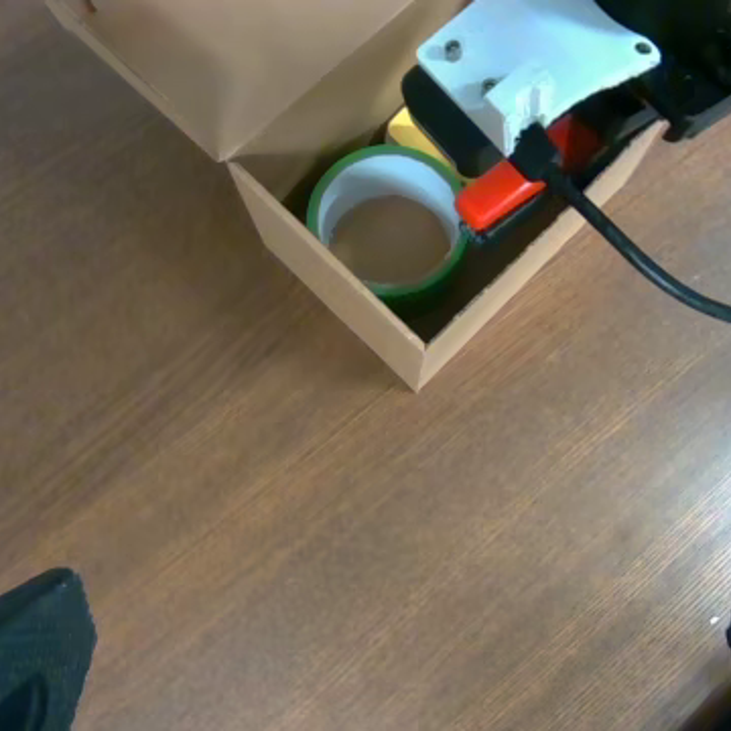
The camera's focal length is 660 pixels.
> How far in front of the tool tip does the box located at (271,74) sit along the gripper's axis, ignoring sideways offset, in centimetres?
28.6 centimeters
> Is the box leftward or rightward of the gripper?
left
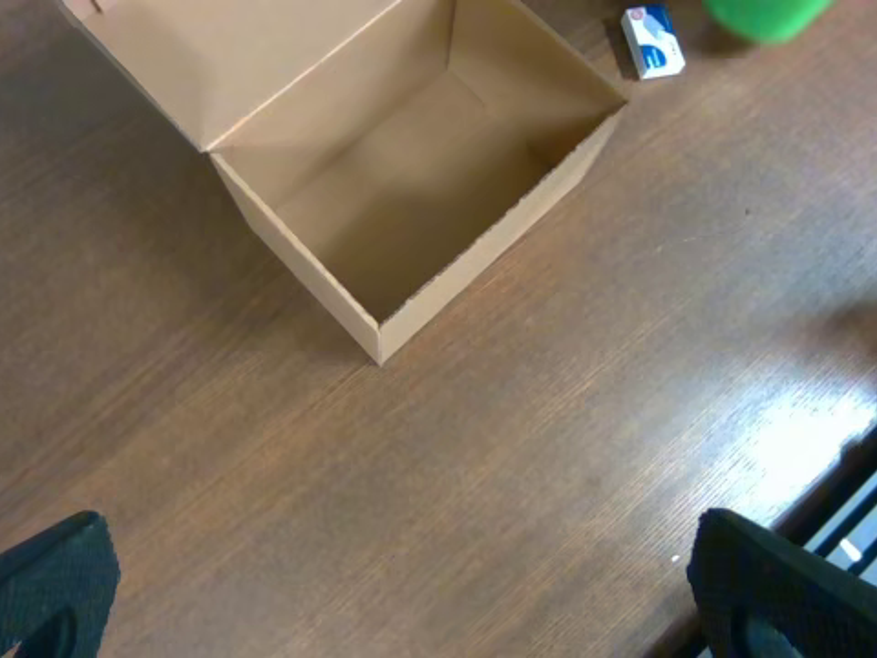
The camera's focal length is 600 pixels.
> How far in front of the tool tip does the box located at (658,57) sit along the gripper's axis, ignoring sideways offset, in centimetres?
40.5 centimeters
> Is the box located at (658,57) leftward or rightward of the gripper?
right
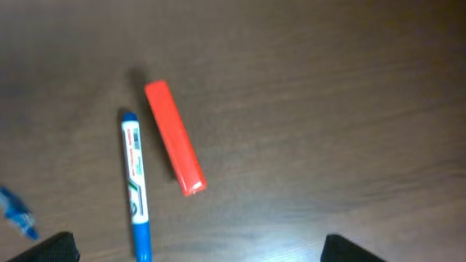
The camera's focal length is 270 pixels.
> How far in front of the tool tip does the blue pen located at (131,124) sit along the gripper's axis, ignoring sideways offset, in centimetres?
15.9 centimeters
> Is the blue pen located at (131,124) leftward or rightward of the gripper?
left
